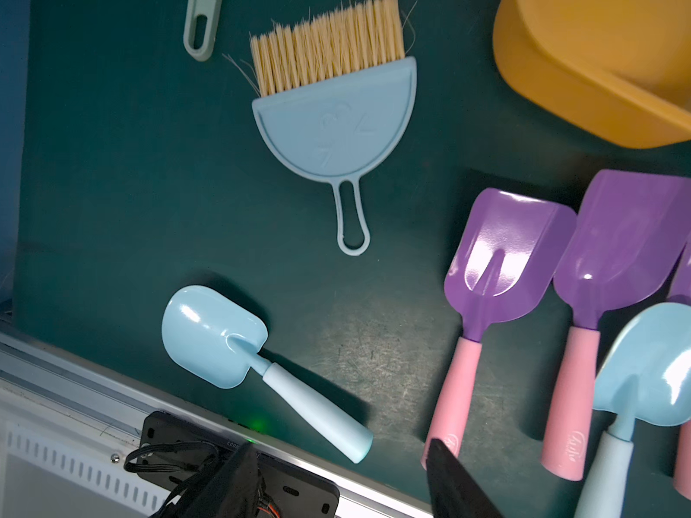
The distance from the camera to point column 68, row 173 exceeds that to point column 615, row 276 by 5.9 centimetres.
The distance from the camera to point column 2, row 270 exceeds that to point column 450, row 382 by 5.5 centimetres.
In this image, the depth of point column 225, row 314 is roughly 24.6 centimetres.
